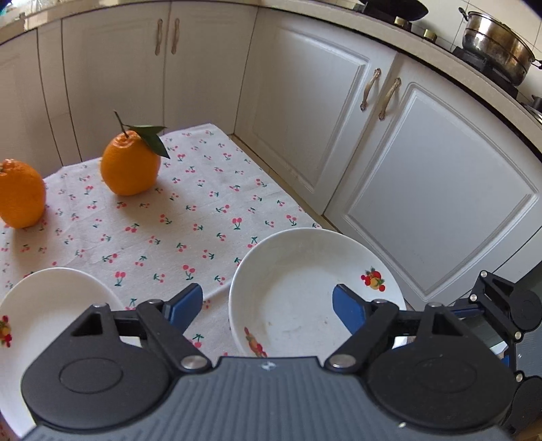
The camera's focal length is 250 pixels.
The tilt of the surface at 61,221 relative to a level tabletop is 0 deg.
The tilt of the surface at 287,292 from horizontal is 6 deg.
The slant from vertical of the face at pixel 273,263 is 39 deg.
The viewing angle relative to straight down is 44 deg.
